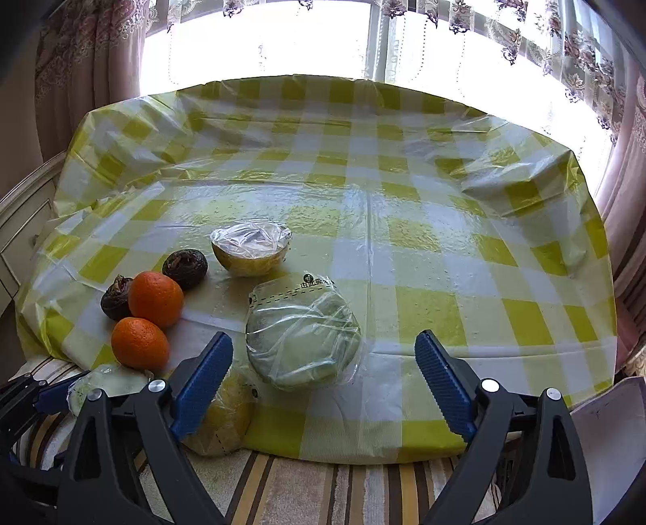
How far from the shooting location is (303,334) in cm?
12.4

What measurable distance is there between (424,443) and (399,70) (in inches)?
28.89

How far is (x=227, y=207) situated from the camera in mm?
284

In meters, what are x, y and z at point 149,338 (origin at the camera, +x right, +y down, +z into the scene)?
(-0.104, 0.042, 0.117)

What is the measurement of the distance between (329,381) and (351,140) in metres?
0.472

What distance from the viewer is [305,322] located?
0.128 m

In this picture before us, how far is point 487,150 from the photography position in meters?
0.375

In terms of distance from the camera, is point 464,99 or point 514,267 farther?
point 464,99

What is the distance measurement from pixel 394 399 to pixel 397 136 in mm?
498

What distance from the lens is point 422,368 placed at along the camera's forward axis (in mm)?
101

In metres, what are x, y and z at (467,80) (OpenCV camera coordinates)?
(0.375, -0.492, 0.432)

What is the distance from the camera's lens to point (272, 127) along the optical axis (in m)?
0.478

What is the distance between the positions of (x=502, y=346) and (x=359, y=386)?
0.126 metres

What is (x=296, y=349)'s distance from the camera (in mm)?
118

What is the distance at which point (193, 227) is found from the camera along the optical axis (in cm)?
25.1

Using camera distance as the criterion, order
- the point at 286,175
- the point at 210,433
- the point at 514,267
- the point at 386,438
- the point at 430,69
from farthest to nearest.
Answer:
the point at 430,69
the point at 286,175
the point at 514,267
the point at 386,438
the point at 210,433

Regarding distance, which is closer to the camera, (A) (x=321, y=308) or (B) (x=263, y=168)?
(A) (x=321, y=308)

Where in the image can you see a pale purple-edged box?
(610,440)
